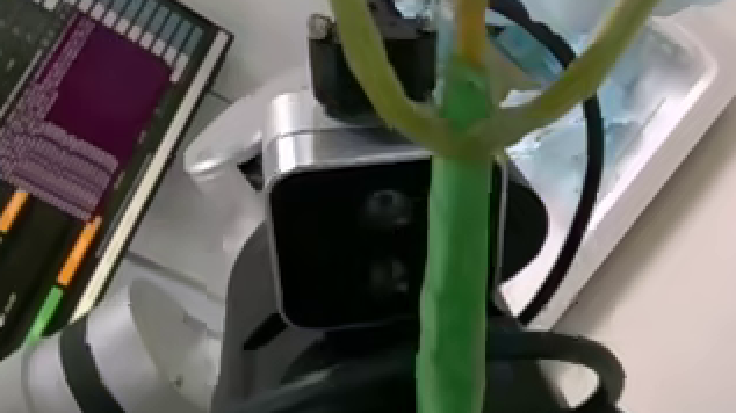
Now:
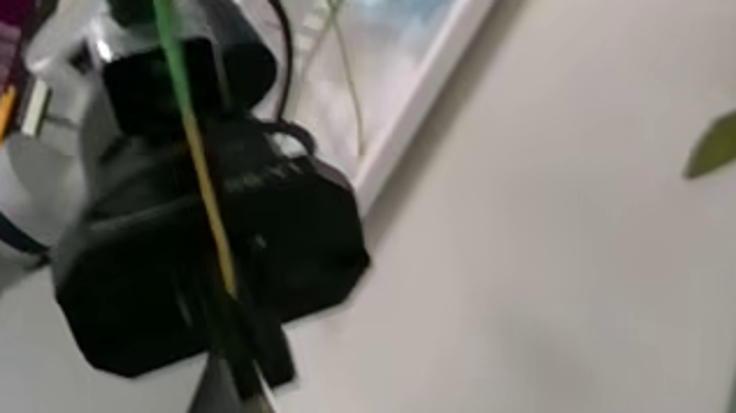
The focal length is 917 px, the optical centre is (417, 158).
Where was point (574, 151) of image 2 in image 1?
out of view
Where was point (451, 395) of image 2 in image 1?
out of view
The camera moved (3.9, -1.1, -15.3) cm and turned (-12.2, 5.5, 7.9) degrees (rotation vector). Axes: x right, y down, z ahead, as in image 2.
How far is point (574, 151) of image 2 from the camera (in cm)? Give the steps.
Match in image 1: out of view, so can't triangulate
Estimated depth ≈ 62.0 cm
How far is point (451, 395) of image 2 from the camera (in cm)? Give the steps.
Match in image 1: out of view, so can't triangulate
Estimated depth ≈ 66.2 cm
